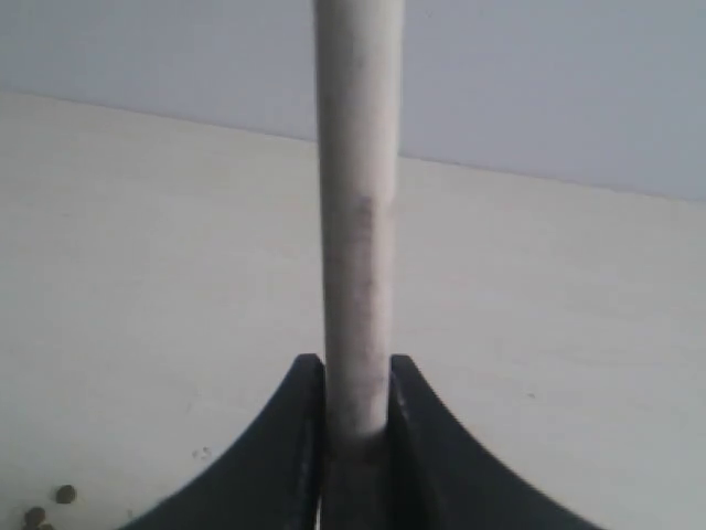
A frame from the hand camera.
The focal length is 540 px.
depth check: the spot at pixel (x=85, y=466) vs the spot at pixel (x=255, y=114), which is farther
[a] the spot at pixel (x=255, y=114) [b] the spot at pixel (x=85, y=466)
[a] the spot at pixel (x=255, y=114)

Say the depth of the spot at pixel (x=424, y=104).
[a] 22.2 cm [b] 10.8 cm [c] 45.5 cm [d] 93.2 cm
[c] 45.5 cm

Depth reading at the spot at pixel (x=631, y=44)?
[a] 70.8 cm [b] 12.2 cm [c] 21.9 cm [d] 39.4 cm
[d] 39.4 cm

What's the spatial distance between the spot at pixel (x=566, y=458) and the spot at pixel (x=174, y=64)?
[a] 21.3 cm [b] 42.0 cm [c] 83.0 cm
[b] 42.0 cm

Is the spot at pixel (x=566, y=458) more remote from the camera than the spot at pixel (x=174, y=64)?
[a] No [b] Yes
[a] No

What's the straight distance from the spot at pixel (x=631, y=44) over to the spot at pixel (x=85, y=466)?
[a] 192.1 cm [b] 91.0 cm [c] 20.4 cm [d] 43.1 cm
[d] 43.1 cm

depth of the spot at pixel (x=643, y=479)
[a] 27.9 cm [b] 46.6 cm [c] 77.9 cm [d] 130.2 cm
[a] 27.9 cm

